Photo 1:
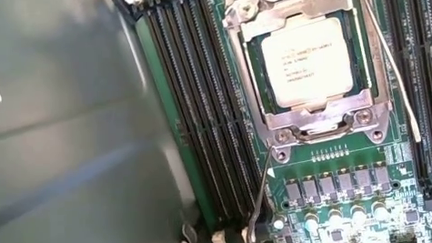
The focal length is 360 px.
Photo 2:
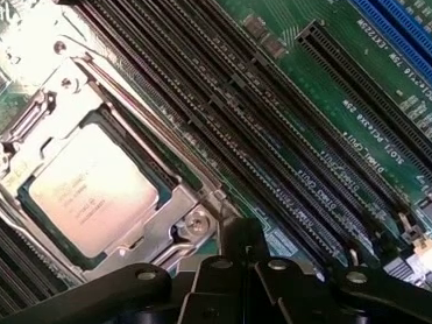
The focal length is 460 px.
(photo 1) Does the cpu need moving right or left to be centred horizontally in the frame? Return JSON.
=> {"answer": "left"}
